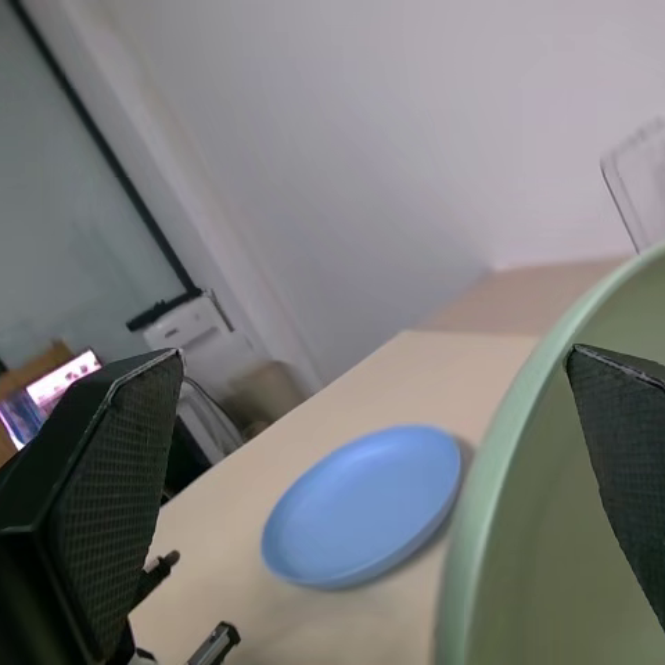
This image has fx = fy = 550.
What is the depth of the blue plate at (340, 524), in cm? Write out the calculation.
Physical size ≈ 19.1 cm
Edges: (272, 570), (457, 446)
Size in pixels = √((457 - 272)² + (570 - 446)²) = 223 px
Depth = focal length × physical size / size in pixels = 550 × 19.1 / 223 = 47.1 cm
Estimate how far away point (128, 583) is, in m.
0.074
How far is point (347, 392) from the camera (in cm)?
79.5
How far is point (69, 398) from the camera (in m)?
0.074
